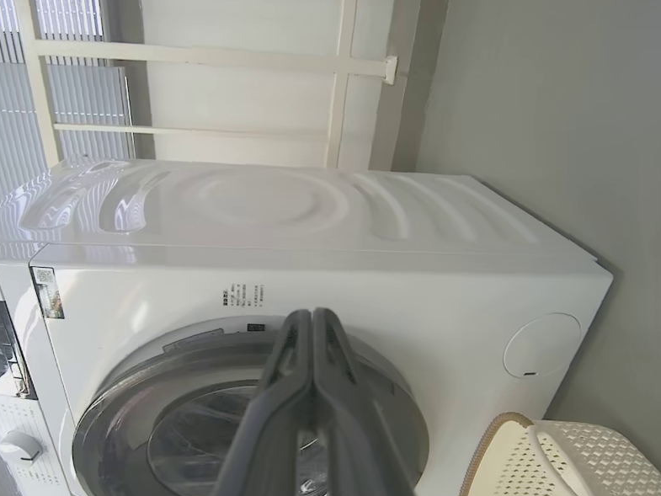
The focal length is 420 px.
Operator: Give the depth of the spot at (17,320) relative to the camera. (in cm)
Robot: Roughly 38.5 cm from the viewpoint.
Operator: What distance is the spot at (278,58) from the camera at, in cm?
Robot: 104.8 cm, roughly.
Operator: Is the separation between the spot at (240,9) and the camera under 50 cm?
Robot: no
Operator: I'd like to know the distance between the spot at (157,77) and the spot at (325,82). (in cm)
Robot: They're about 43.3 cm apart.
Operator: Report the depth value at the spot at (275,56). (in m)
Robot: Its depth is about 1.046 m.
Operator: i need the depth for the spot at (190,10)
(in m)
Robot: Approximately 0.992 m.
